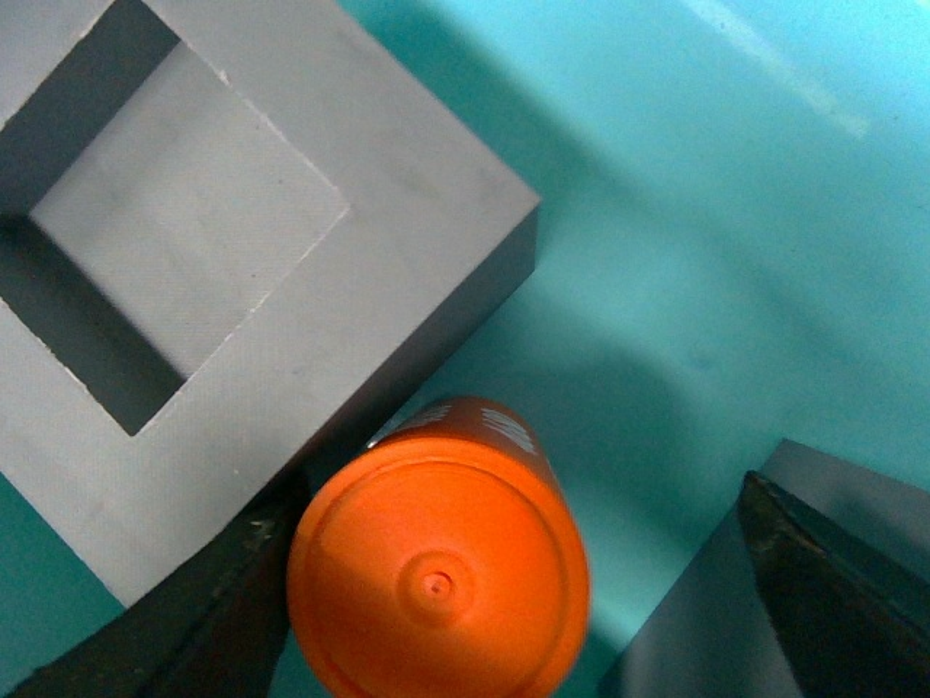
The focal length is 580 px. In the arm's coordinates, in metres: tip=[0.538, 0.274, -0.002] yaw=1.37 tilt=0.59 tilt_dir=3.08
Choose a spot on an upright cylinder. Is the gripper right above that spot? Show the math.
Upright cylinder: pixel (436, 575)
Where the gripper would land: (511, 485)
Error right in the picture ≈ -0.011 m
Error up in the picture ≈ -0.010 m
Picture right, in the arm's axes = (cos(yaw), sin(yaw)) = (cos(1.37), sin(1.37)) = (0.199, 0.980)
Picture up, in the arm's axes = (-sin(yaw), cos(yaw)) = (-0.980, 0.199)
Move = error right × picture right + error up × picture up = -0.011 × (0.199, 0.980) + (-0.010) × (-0.980, 0.199) = (0.008, -0.013) m
Goal = tip + move = (0.538, 0.274) + (0.008, -0.013) = (0.546, 0.261) m
Distance to move = √(0.008² + (-0.013)²) = 0.015 m
Lined up (within 0.02 m)? 0.015 < 0.02, so yes
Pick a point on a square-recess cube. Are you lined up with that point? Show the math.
Square-recess cube: pixel (218, 278)
Where the gripper would land: (511, 485)
Error right in the picture ≈ -0.051 m
Error up in the picture ≈ 0.035 m
Picture right, in the arm's axes = (cos(yaw), sin(yaw)) = (cos(1.37), sin(1.37)) = (0.199, 0.980)
Picture up, in the arm's axes = (-sin(yaw), cos(yaw)) = (-0.980, 0.199)
Move = error right × picture right + error up × picture up = -0.051 × (0.199, 0.980) + 0.035 × (-0.980, 0.199) = (-0.044, -0.043) m
Goal = tip + move = (0.538, 0.274) + (-0.044, -0.043) = (0.494, 0.231) m
Distance to move = √((-0.044)² + (-0.043)²) = 0.062 m
Lined up (within 0.02 m)? 0.062 ≥ 0.02, so no
